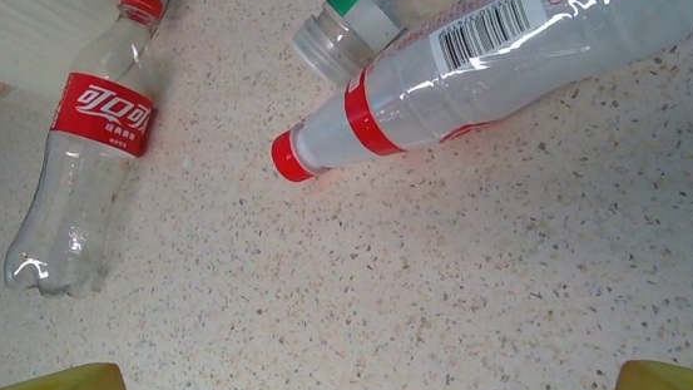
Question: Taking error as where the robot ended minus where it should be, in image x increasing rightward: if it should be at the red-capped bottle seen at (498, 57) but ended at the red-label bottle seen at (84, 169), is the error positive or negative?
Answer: negative

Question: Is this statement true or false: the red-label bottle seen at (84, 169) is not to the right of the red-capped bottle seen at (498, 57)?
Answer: true

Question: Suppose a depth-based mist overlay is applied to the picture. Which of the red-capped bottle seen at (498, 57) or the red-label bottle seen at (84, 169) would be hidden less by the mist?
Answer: the red-capped bottle

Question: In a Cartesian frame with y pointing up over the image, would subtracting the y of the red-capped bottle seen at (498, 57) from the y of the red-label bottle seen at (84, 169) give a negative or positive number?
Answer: negative

